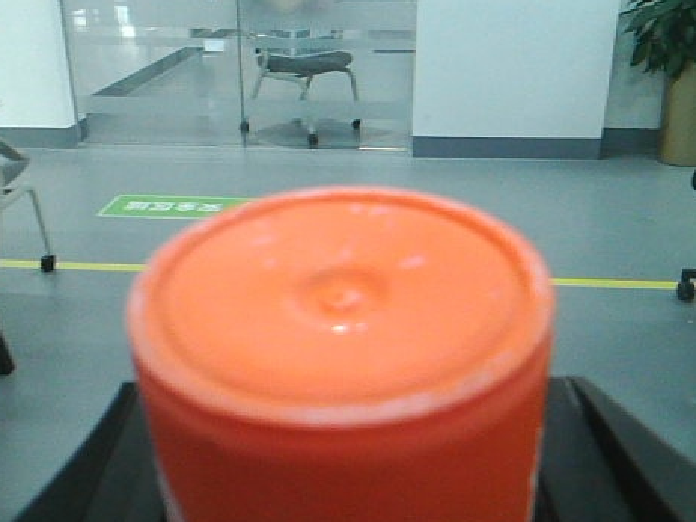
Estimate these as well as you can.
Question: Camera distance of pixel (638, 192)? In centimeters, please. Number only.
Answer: 345.2

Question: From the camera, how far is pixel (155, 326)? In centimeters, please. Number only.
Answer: 7.9

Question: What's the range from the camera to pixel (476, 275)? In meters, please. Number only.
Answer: 0.084

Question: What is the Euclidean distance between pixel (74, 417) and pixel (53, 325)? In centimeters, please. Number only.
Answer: 52.0

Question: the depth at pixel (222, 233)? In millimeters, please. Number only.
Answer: 92

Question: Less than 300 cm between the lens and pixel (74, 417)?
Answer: yes

